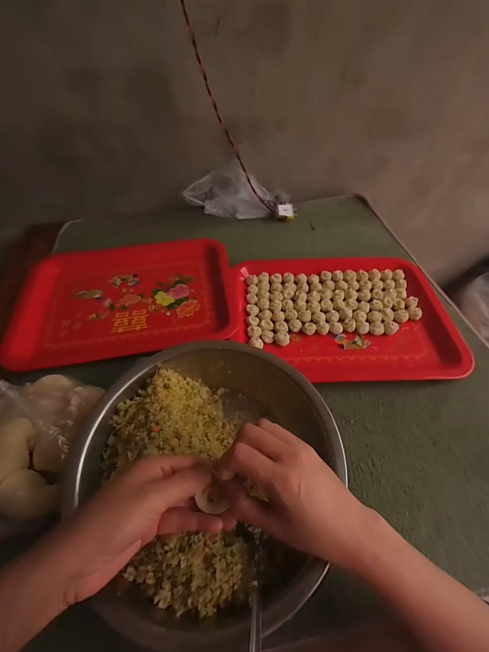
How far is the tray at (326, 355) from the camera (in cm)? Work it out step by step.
Edges: (234, 339), (460, 333)
True size ≈ 40.0 cm
Size in the image = sqrt((460 - 234)^2 + (339 - 333)^2) = 226 px
Focal length ≈ 290 px
Distance from the camera = focal length * true size / size in the image = 290 * 40.0 / 226 = 51.3 cm
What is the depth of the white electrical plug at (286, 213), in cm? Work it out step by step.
Edges: (276, 212), (294, 212)
True size ≈ 4.5 cm
Size in the image = 294 - 276 = 18 px
Distance from the camera = focal length * true size / size in the image = 290 * 4.5 / 18 = 72.5 cm
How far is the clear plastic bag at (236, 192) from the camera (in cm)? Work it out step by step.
Edges: (182, 192), (289, 201)
True size ≈ 25.4 cm
Size in the image = sqrt((289 - 182)^2 + (201 - 192)^2) = 107 px
Distance from the camera = focal length * true size / size in the image = 290 * 25.4 / 107 = 68.8 cm
